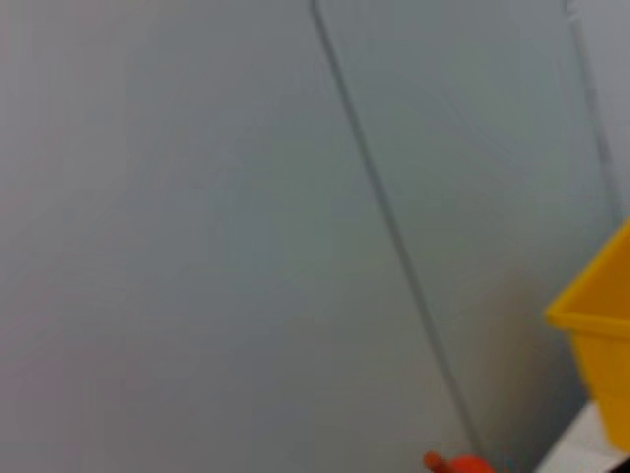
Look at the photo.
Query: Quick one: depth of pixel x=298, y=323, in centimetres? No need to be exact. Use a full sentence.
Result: The z-distance from the camera to pixel x=298, y=323 is 37 centimetres.
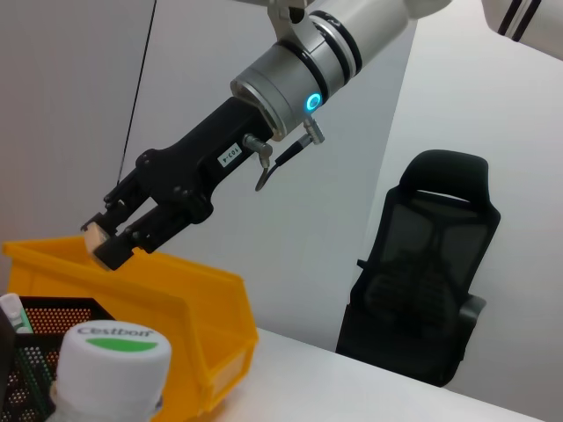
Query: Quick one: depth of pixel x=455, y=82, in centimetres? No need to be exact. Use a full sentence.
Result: The z-distance from the camera to pixel x=455, y=82 is 236 centimetres.
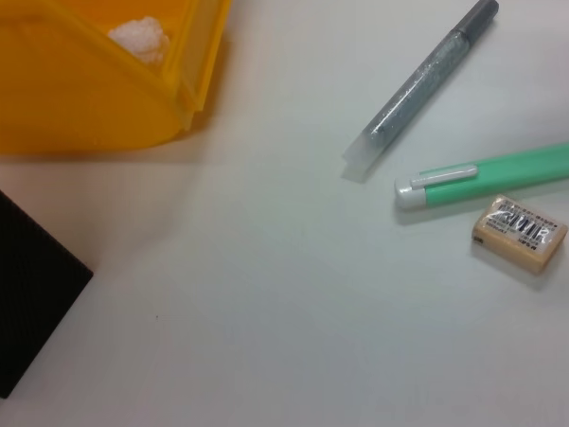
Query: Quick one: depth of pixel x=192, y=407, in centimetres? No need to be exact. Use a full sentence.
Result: The z-distance from the camera to pixel x=192, y=407 is 25 centimetres.
